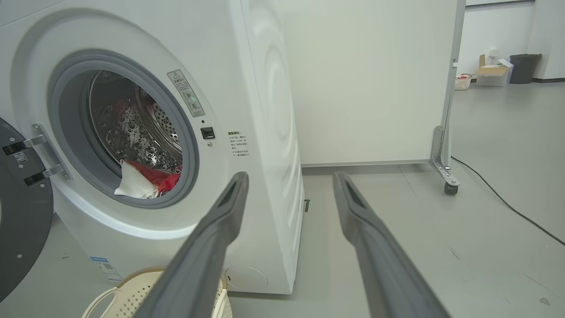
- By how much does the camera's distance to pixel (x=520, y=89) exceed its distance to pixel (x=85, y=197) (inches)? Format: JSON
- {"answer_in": 41.6}
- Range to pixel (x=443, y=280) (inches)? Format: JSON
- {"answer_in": 17.9}
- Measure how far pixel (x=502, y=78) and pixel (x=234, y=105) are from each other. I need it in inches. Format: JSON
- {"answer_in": 93.3}
